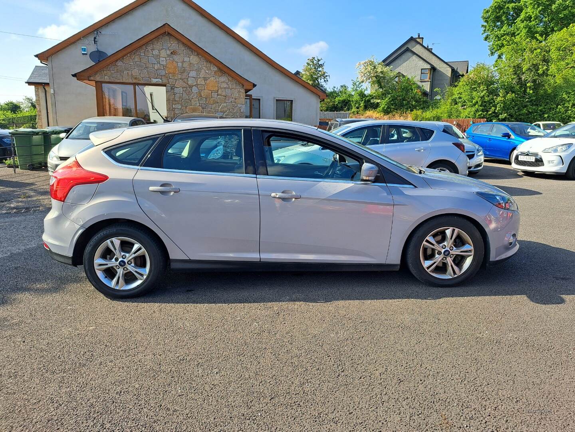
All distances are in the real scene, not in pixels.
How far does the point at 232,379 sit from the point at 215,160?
207 centimetres

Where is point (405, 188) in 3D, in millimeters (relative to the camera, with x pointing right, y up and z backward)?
(1151, 267, -4109)

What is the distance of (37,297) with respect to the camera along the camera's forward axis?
4.02 metres

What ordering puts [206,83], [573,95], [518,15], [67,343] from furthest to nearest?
[518,15] → [573,95] → [206,83] → [67,343]

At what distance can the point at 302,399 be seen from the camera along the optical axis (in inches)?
102

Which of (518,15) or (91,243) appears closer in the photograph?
(91,243)

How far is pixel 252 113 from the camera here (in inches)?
848

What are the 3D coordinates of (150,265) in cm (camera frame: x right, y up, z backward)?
(-127, -46, -392)

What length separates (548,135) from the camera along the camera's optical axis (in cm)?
1256

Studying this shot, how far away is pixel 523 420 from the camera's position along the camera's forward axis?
240 cm

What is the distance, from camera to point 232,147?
13.3ft

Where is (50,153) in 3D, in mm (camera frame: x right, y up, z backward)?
(-5866, 1544, -10406)

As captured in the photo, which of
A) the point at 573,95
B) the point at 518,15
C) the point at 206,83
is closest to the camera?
the point at 206,83

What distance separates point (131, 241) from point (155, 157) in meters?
0.81

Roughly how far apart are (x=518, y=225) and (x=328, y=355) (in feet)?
8.66

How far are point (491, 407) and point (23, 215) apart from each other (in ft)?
25.2

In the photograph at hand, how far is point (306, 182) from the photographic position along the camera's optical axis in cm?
397

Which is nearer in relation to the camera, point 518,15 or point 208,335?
point 208,335

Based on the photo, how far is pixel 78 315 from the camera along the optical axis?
12.0 feet

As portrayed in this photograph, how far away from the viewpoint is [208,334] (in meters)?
3.35

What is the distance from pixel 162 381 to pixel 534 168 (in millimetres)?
12485

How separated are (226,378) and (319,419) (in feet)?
2.30

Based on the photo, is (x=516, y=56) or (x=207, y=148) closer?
(x=207, y=148)
